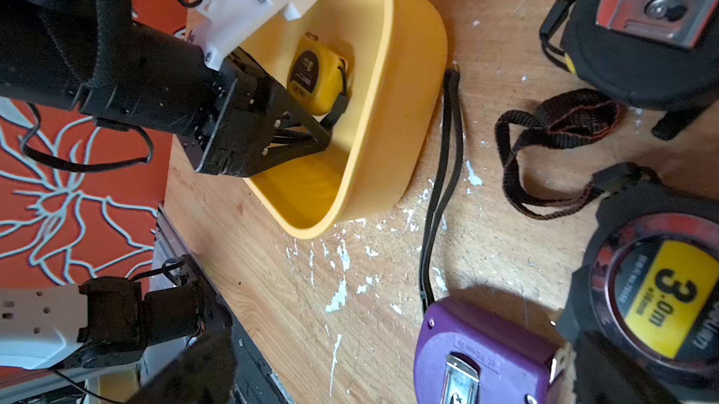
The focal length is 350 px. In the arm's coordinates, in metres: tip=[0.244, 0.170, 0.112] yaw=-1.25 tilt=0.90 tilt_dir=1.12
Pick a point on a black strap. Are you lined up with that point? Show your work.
Black strap: at (451, 79)
Spot straight below the gripper: (552, 285)
Offset right in the image ≈ -0.054 m
Offset up in the image ≈ 0.107 m
Image right, in the arm's axes = (cos(yaw), sin(yaw)) = (cos(-1.25), sin(-1.25)) = (0.315, -0.949)
Image up, in the arm's axes = (-sin(yaw), cos(yaw)) = (0.949, 0.315)
Move = offset right · image right + offset up · image up = -0.054 · (0.315, -0.949) + 0.107 · (0.949, 0.315) = (0.085, 0.085) m
Target = tip + move = (0.244, 0.170) + (0.085, 0.085) = (0.329, 0.255) m
Length of the move = √(0.085² + 0.085²) = 0.120 m
Lined up (within 0.02 m)? 0.120 ≥ 0.02, so no
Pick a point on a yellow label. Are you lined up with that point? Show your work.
Yellow label: at (685, 271)
Spot straight below the gripper: (552, 285)
Offset right in the image ≈ 0.056 m
Offset up in the image ≈ 0.019 m
Image right, in the arm's axes = (cos(yaw), sin(yaw)) = (cos(-1.25), sin(-1.25)) = (0.315, -0.949)
Image up, in the arm's axes = (-sin(yaw), cos(yaw)) = (0.949, 0.315)
Move = offset right · image right + offset up · image up = 0.056 · (0.315, -0.949) + 0.019 · (0.949, 0.315) = (0.036, -0.047) m
Target = tip + move = (0.244, 0.170) + (0.036, -0.047) = (0.280, 0.123) m
Length of the move = √(0.036² + (-0.047)²) = 0.059 m
Lined up (within 0.02 m)? 0.059 ≥ 0.02, so no
